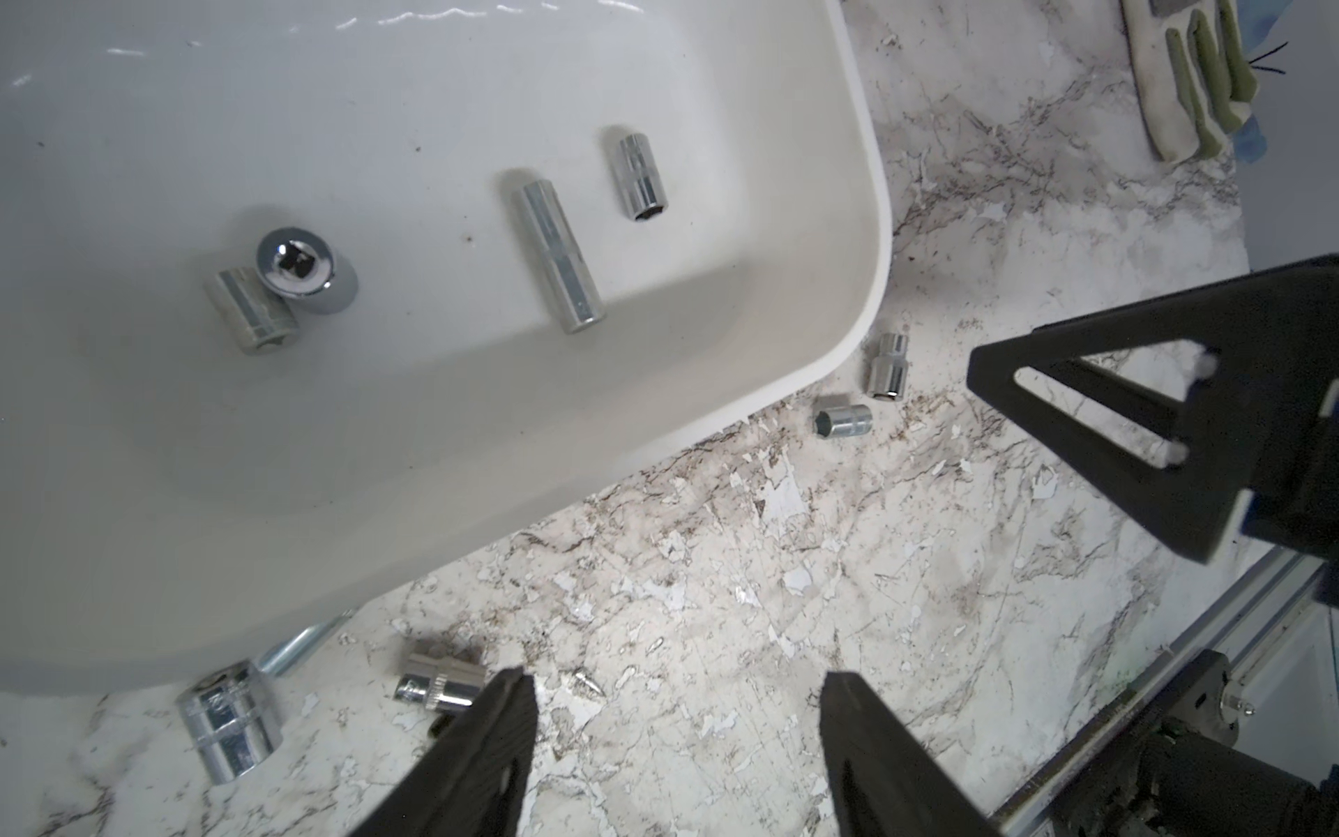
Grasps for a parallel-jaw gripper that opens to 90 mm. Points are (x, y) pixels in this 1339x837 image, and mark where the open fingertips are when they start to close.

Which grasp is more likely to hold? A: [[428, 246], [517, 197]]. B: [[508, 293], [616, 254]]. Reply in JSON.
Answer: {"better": "B", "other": "finger_hits_object"}

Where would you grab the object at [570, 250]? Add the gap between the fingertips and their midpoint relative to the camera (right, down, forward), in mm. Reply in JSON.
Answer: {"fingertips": [[484, 269], [619, 235]], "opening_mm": 52, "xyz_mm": [-44, -60, 173]}

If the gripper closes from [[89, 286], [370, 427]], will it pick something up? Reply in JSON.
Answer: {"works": false, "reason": "slips"}

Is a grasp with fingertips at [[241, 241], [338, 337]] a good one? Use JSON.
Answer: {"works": true}

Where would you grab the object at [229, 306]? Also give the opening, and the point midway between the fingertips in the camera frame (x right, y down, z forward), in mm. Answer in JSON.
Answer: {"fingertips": [[233, 230], [340, 356]], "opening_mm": 42, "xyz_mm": [-117, -37, 142]}

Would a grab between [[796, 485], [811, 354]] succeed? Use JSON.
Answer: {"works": false, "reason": "misses"}

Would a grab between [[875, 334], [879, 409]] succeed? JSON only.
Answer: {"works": false, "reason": "misses"}

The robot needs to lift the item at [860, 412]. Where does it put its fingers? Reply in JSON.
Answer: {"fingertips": [[838, 382], [842, 459]]}

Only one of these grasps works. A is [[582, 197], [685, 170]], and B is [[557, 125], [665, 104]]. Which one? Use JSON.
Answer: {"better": "A", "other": "misses"}

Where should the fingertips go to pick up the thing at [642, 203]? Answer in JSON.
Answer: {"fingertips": [[594, 191], [675, 172]]}

